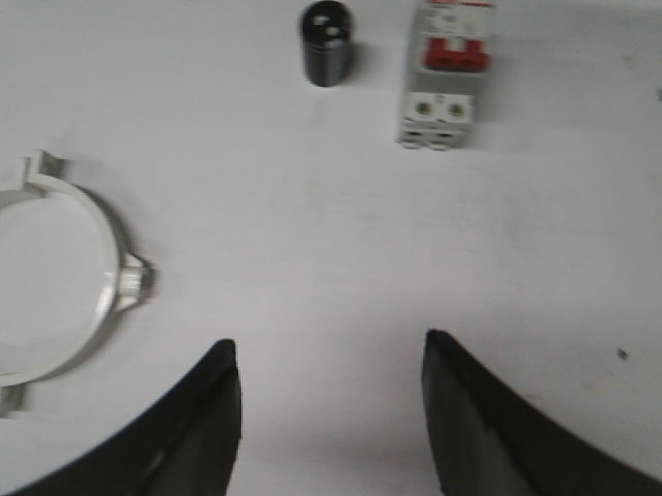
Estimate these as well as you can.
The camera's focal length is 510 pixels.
Query: Camera distance of the surface at [128, 446]?
Result: Depth: 7.3 centimetres.
Query: Range to the surface at [66, 369]?
Result: The camera is 29.6 centimetres from the surface at [66, 369].
Query: How much is the distance from the surface at [153, 163] to the surface at [66, 369]?
Result: approx 13.1 centimetres
